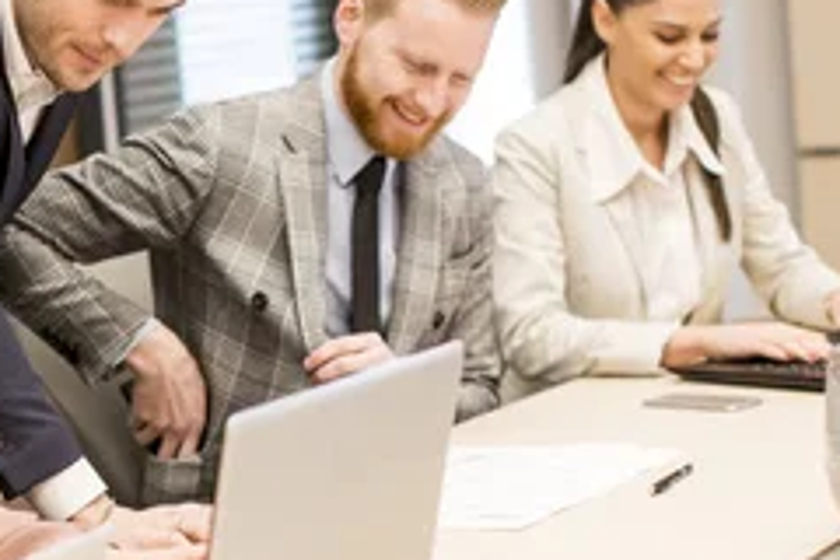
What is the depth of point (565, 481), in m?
2.871
